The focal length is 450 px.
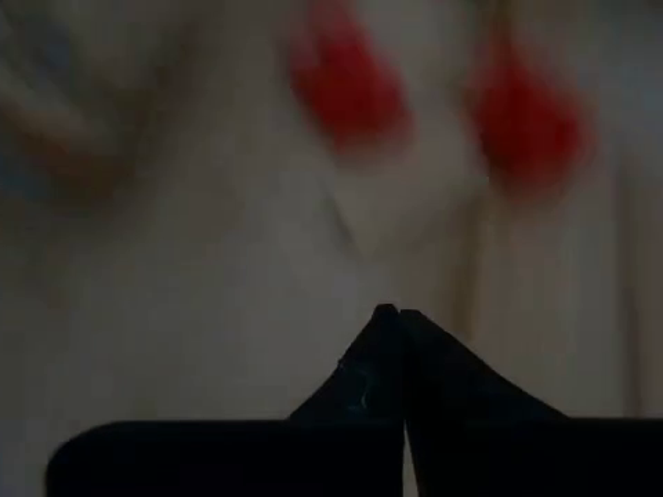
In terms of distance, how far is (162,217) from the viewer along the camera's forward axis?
21.2 cm

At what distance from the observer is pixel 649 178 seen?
21.6cm

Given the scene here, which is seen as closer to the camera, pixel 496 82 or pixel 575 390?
pixel 575 390

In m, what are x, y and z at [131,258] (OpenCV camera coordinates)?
(-0.089, 0.005, 0.205)

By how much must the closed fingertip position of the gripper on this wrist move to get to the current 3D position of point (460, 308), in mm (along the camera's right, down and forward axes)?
(40, 7, 87)

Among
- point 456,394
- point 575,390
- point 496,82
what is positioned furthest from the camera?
point 496,82

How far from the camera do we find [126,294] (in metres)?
0.200

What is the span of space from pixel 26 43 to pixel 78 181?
6.6 cm

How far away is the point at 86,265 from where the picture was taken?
0.205 meters

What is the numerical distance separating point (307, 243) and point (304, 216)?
14 millimetres

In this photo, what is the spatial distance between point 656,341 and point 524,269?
0.214ft

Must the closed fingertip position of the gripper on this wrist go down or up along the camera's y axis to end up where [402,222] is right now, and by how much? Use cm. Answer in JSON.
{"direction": "up", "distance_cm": 3.1}

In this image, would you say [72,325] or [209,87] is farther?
[209,87]

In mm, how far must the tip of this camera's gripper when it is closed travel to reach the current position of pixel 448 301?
95

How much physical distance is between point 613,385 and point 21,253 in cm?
26.7

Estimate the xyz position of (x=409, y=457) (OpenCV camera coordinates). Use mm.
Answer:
(30, 80, 170)

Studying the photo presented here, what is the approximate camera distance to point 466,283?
0.199 meters

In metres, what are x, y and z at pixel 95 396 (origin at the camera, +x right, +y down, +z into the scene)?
(-0.095, 0.060, 0.185)

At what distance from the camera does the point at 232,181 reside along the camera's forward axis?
0.218 meters

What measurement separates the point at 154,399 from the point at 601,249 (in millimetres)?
209

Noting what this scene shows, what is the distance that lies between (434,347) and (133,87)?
0.628ft

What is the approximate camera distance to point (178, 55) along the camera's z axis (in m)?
0.236

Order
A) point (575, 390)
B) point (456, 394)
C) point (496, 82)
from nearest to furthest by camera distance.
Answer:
point (456, 394) → point (575, 390) → point (496, 82)

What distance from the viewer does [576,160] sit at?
0.723 feet

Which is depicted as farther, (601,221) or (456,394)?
(601,221)

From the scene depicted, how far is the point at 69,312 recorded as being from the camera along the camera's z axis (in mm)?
197

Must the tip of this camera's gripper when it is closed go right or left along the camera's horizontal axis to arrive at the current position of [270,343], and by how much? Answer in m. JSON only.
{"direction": "left", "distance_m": 0.043}
